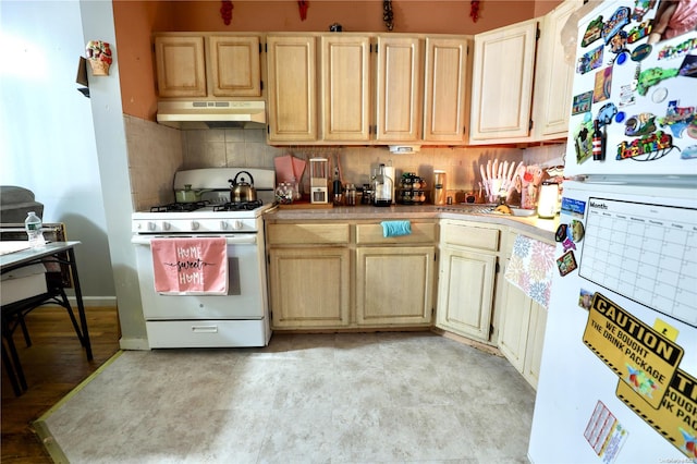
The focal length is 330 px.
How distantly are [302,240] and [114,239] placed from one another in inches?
47.1

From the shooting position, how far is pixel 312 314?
2348mm

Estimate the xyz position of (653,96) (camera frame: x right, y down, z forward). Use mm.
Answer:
(731, -324, 788)

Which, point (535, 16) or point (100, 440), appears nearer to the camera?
point (100, 440)

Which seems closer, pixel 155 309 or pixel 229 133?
pixel 155 309

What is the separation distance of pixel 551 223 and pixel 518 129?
2.53ft

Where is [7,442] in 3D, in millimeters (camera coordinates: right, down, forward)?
(-1526, 942, 1472)

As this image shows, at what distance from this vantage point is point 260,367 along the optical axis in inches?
80.1

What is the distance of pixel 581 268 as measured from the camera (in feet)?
3.36

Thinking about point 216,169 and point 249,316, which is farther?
point 216,169

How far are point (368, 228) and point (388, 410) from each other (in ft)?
3.58

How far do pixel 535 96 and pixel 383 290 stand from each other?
1.62 metres

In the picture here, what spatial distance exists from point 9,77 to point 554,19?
3.95 metres

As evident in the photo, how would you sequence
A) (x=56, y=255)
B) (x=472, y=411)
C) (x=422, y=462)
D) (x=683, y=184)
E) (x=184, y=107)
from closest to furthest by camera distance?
(x=683, y=184), (x=422, y=462), (x=472, y=411), (x=56, y=255), (x=184, y=107)

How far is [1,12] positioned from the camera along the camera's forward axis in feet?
8.28

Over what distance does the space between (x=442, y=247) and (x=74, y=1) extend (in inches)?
132

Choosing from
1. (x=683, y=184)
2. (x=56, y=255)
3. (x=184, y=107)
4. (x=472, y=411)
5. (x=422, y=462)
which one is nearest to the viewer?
(x=683, y=184)

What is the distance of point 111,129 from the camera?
2.00 m

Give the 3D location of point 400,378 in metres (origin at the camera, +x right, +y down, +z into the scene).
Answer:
(0.30, 0.85, 1.92)

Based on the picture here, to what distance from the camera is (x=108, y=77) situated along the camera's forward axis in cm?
196

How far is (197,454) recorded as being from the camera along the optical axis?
1.41m

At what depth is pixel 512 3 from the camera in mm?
2607

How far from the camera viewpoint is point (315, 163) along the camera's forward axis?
8.99ft
